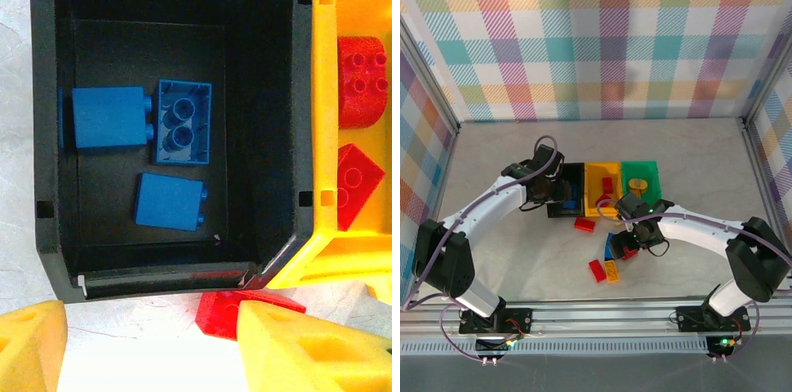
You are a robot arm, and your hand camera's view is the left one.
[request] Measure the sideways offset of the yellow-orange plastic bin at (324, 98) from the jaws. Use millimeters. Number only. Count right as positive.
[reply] +77
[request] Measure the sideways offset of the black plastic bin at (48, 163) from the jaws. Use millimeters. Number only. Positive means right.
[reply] -40
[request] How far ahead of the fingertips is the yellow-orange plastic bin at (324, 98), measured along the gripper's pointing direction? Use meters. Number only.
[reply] 0.078
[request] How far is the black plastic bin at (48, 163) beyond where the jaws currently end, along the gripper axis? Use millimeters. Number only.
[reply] 51
